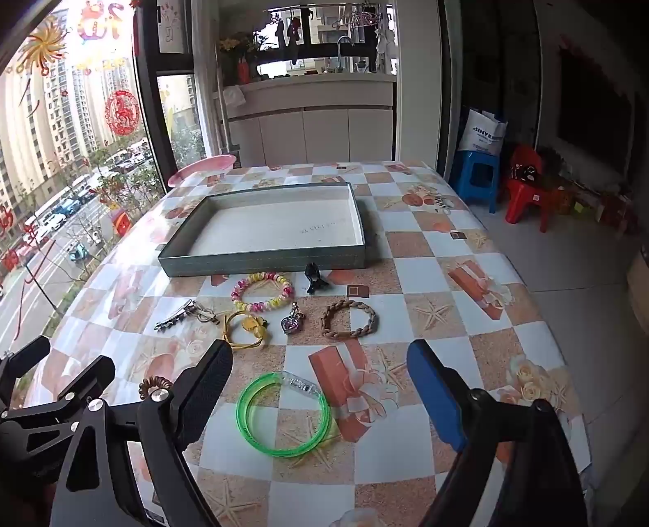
Quick one: how much further out is the surface at <402, 305> than the surface at <255, 478> (inches)? Use a full sentence.
The surface at <402, 305> sits deeper in the scene than the surface at <255, 478>, by 5.3 in.
Tell me: the surface at <508, 184> or the surface at <427, 285>, which is nearer the camera? Use a full sentence.
The surface at <508, 184> and the surface at <427, 285> differ in depth, and the closer of them is the surface at <427, 285>.
What distance separates the surface at <228, 133> from the camera (inches)? Use a full sentence.
The surface at <228, 133> lies at roughly 55.9 in from the camera.
